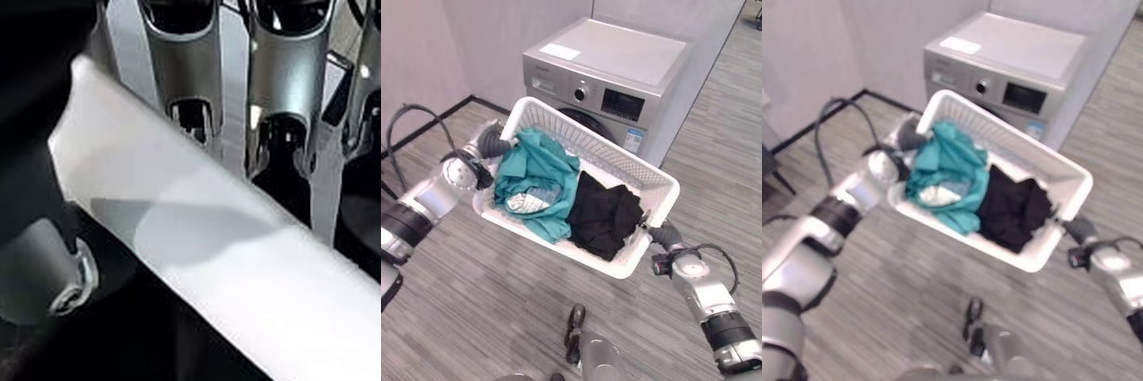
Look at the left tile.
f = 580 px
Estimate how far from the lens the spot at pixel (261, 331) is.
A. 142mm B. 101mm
B.

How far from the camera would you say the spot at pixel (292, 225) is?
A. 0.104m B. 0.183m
A.

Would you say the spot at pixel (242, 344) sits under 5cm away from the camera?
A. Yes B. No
B.

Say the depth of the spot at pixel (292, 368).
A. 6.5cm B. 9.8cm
B.

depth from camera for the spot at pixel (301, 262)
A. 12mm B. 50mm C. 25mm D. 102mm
D.

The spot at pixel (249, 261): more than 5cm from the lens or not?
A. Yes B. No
A.

